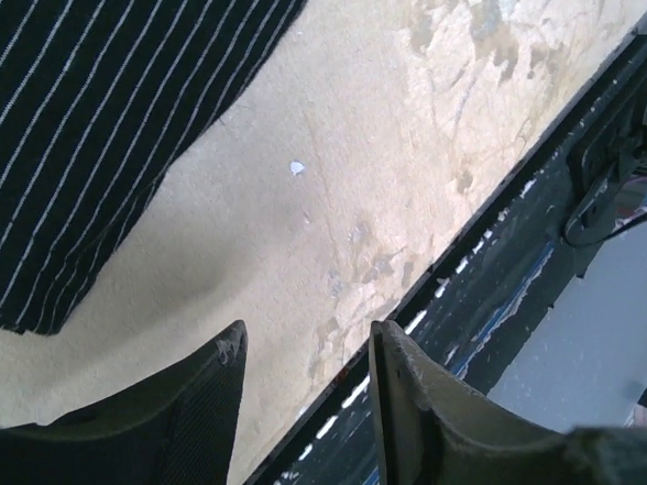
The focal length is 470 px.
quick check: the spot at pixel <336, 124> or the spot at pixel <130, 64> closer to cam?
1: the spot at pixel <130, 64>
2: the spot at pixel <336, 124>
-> 1
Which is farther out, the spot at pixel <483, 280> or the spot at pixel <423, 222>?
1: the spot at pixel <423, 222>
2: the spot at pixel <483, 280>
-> 2
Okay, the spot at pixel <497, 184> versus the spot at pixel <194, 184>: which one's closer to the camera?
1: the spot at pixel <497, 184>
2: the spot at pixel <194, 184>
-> 2
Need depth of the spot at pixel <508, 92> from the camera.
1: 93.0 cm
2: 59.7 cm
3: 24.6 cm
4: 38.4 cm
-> 3
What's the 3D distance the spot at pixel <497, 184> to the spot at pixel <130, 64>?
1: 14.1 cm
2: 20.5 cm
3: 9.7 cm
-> 2
